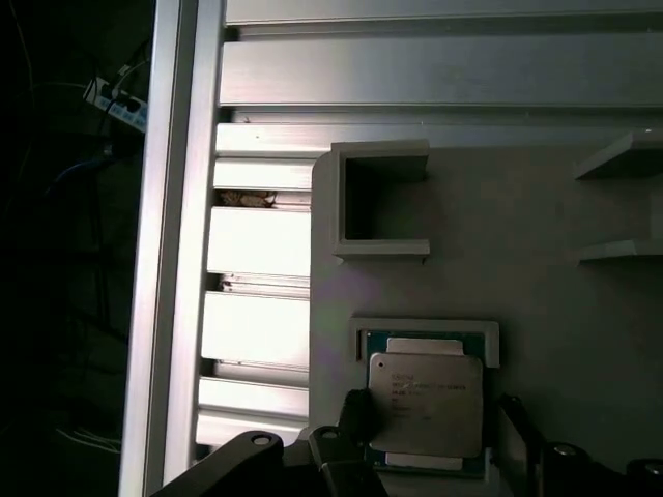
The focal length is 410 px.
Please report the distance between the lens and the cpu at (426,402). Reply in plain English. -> 14.8 cm, roughly.
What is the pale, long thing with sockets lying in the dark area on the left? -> a power strip
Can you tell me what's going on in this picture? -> A black robotic gripper is positioned around a computer processor sitting in a grey fixture on a grooved metal table.
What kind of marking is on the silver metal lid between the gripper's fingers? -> It has several lines of small, faint printed or etched text.
